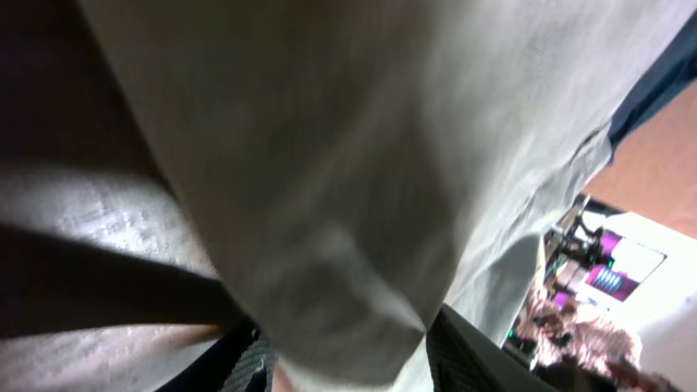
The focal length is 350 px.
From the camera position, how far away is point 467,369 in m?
0.064

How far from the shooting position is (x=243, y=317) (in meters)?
0.092

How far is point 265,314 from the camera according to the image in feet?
0.315

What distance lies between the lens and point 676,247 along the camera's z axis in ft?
7.379

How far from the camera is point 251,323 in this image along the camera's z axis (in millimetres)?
81

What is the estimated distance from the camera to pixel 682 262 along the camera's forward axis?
7.418 ft

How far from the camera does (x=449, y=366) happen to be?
7.1 cm

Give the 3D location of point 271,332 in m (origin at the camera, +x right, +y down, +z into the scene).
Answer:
(-0.023, 0.038, 0.100)

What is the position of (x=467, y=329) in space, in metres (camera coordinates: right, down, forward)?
(0.025, 0.029, 0.077)

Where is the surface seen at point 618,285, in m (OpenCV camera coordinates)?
(1.860, 0.620, 2.442)

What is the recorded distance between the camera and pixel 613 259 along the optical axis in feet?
7.932

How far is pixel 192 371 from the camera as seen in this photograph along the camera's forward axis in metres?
0.061
